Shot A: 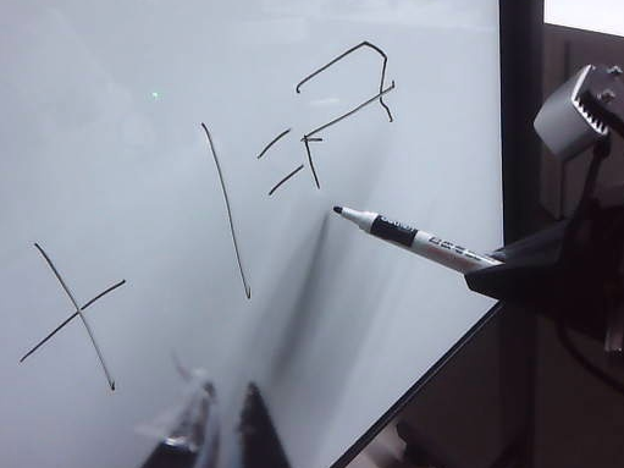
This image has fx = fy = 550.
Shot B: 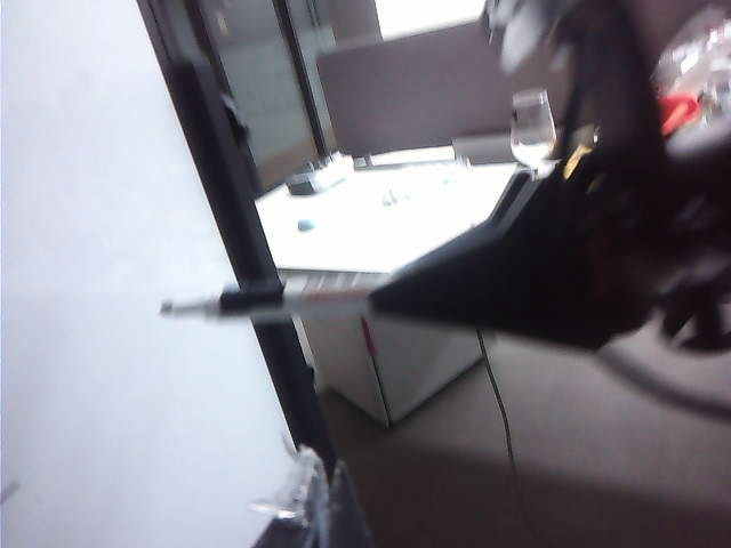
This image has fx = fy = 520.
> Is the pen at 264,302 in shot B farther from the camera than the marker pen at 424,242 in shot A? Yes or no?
no
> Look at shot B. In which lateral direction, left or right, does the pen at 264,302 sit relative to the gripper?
left
